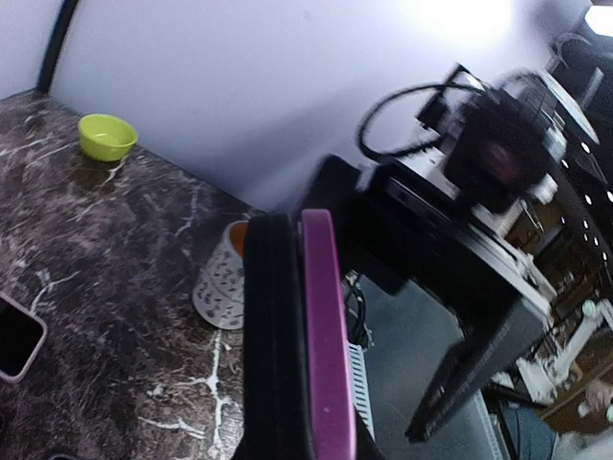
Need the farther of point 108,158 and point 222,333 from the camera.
point 108,158
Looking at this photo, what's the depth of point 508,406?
64.6 cm from the camera.
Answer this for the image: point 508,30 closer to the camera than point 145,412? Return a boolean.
false
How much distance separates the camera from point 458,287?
Close to 15.5 cm.
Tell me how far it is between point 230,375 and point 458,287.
Best guess: 29.8 cm.
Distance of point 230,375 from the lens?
The camera is 35.9 cm from point 230,375.
